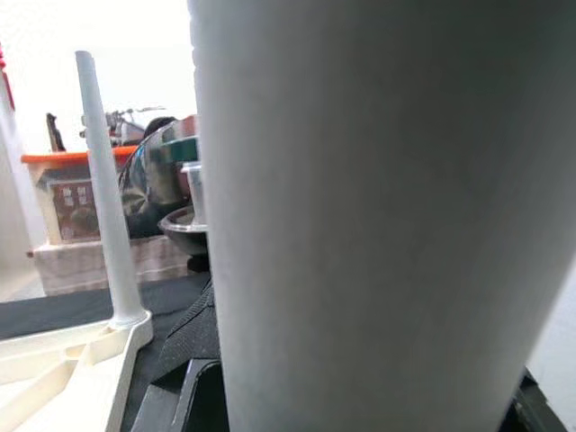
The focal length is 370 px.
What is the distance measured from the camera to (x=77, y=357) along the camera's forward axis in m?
0.420

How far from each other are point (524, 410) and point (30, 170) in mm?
1184

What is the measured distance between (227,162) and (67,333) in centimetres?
53.8

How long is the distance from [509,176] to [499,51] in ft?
0.041

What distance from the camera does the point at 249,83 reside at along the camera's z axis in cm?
4.0

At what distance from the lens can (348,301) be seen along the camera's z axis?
0.044 metres

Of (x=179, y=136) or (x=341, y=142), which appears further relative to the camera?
(x=179, y=136)

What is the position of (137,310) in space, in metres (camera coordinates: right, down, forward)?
(-0.201, 0.133, 0.479)

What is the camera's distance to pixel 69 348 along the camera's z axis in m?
0.438

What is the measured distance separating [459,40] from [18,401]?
18.83 inches

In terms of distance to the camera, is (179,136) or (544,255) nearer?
(544,255)

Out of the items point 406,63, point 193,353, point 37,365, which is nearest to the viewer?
point 406,63

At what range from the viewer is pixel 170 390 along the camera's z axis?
63 millimetres

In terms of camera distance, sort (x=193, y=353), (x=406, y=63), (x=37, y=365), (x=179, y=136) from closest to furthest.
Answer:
(x=406, y=63), (x=193, y=353), (x=37, y=365), (x=179, y=136)

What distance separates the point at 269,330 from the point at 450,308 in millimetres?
23

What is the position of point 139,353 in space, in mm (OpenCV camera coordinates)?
(-185, 177, 449)

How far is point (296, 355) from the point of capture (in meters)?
0.049

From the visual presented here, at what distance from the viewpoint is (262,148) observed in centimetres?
4.1

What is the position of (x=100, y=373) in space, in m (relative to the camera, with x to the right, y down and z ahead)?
(-0.210, 0.181, 0.402)

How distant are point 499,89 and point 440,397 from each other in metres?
0.041

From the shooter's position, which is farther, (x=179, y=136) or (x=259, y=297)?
(x=179, y=136)

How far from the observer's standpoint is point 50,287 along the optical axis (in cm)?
99.5

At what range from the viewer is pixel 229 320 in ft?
0.181
